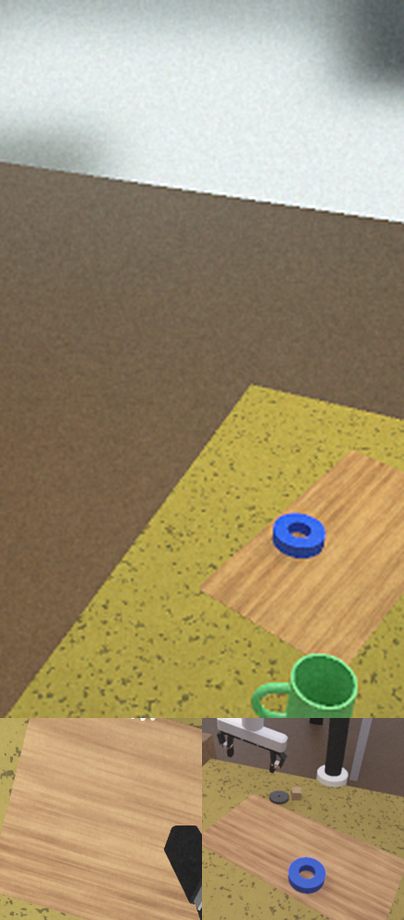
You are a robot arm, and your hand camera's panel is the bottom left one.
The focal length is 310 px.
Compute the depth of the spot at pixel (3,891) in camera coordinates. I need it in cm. It's 29.6 centimeters away.
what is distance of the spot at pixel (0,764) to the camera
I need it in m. 0.228 meters, roughly.
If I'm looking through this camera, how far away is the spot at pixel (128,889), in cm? About 29.6 centimeters from the camera.
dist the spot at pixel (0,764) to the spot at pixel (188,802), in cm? About 14.7 centimeters.
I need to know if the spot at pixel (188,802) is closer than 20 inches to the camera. Yep
